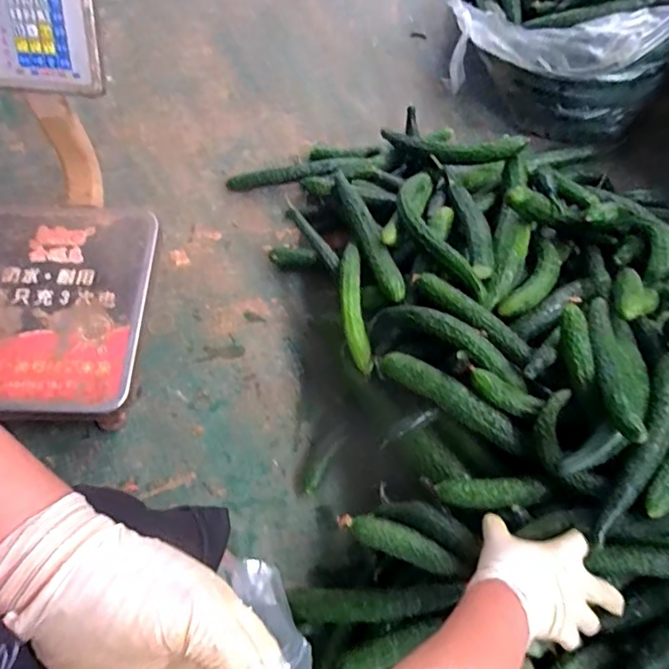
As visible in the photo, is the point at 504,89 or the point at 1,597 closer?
the point at 1,597

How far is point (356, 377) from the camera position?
0.721 metres

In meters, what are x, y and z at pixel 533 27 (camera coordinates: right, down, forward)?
(0.361, -0.557, 0.914)

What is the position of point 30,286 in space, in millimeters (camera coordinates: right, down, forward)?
(-447, -70, 734)

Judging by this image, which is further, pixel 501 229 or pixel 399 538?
pixel 501 229

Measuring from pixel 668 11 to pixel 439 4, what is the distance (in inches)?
18.62

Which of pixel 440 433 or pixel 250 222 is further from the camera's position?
pixel 250 222

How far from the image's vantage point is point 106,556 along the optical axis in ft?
0.729

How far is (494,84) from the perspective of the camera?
40.57 inches

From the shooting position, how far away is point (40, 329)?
2.320 feet

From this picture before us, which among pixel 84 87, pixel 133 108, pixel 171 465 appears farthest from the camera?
pixel 133 108

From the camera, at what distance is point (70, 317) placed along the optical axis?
0.718m

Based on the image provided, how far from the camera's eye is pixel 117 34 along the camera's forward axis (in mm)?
1135

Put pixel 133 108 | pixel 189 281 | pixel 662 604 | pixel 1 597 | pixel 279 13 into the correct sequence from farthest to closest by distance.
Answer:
pixel 279 13, pixel 133 108, pixel 189 281, pixel 662 604, pixel 1 597

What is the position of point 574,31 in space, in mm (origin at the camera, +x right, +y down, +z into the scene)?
(414, -522, 870)

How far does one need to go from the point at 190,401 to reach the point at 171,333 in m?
0.124

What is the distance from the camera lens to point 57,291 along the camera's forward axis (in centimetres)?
73.2

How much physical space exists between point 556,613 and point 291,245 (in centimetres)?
64.9

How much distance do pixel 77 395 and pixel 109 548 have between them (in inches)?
20.15

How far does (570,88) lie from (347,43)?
1.650 ft

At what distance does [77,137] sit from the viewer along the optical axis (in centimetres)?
77.1

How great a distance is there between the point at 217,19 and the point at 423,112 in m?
0.517

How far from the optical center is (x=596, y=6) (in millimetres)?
891
